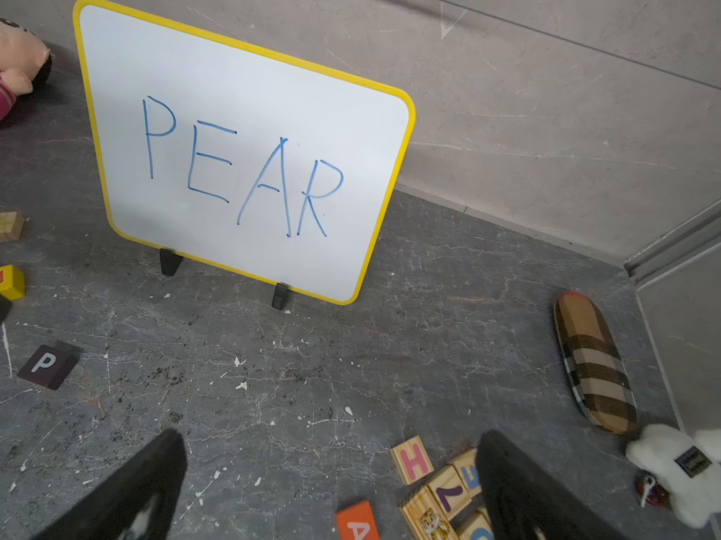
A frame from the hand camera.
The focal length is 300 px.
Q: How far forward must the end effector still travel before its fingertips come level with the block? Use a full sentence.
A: Along the gripper's pointing direction, the block lies ahead of the fingertips by 8 cm.
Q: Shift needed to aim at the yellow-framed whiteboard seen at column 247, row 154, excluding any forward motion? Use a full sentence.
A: Lining up the fingers on the yellow-framed whiteboard means moving them 9 cm to the left and 5 cm up.
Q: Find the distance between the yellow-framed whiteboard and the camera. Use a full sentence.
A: The estimated depth of the yellow-framed whiteboard from the camera is 29 cm.
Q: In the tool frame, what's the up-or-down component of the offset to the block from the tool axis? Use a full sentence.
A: For the arm to point straight at the block, its up/down shift in the gripper's own frame is 20 cm down.
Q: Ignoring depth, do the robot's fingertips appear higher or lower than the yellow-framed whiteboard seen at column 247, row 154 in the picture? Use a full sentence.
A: In the picture, the robot's fingertips appear lower than the yellow-framed whiteboard seen at column 247, row 154.
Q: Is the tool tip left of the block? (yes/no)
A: yes
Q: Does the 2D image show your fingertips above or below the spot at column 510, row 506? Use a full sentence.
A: The fingertips appear above the spot at column 510, row 506 in the 2D image.
